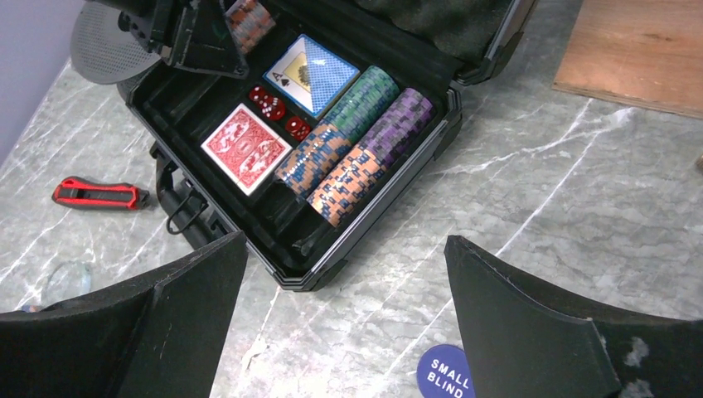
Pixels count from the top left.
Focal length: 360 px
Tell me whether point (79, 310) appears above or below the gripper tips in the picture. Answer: In the picture, point (79, 310) is below the gripper tips.
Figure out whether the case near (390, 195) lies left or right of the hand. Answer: Right, I think.
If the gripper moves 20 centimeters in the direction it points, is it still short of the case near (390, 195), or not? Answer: no
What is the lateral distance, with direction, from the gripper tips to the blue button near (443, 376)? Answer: I'd say 0.073 meters to the right.
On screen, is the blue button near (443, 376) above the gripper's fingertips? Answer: No.
